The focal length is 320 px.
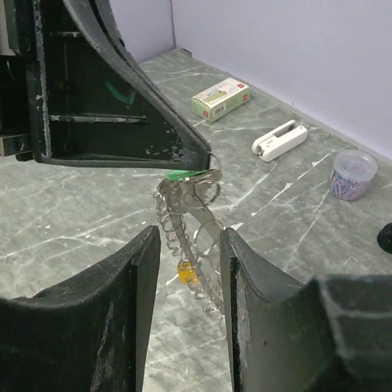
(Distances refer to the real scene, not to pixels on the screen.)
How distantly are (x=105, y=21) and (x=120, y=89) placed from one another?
0.041 metres

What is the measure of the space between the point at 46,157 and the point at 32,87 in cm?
3.4

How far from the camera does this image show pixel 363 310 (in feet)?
0.102

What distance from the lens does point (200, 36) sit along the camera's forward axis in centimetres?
77.7

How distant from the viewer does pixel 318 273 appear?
0.418 metres

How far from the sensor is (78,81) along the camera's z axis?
0.530ft

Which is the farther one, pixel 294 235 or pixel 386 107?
pixel 386 107

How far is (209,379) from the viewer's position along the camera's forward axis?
13.57 inches

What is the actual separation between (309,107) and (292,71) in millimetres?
80

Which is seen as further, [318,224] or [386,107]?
[386,107]

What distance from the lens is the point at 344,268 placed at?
420 millimetres

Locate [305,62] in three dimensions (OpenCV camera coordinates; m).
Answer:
(0.207, -0.252, 0.597)

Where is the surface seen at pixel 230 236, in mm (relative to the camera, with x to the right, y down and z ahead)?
(14, 16, 126)

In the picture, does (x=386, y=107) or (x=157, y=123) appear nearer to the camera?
(x=157, y=123)

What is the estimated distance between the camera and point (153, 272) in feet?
0.473

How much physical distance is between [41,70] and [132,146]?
54 mm

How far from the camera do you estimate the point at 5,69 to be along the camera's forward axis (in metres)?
0.148
